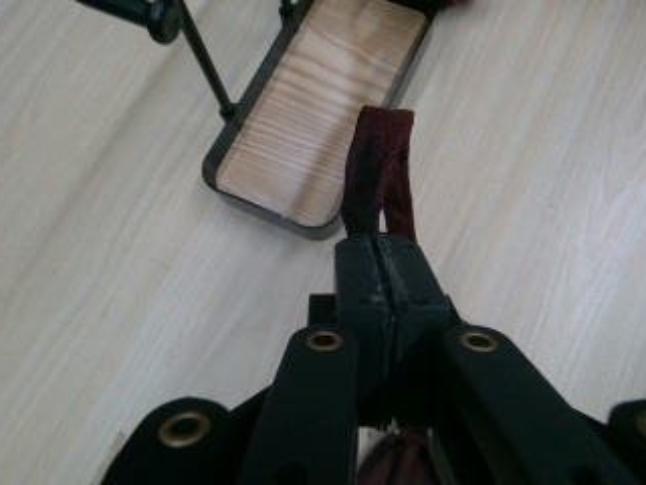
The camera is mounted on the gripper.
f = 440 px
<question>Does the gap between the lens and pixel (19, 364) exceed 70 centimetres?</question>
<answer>no</answer>
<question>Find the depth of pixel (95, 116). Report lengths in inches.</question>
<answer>about 13.7 inches</answer>
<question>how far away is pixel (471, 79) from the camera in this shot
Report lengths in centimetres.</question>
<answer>about 32.5 centimetres</answer>
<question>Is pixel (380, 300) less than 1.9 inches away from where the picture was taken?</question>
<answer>no</answer>
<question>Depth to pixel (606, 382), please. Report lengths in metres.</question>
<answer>about 0.258 metres</answer>
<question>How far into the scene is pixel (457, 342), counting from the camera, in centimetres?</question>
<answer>about 7.4 centimetres</answer>
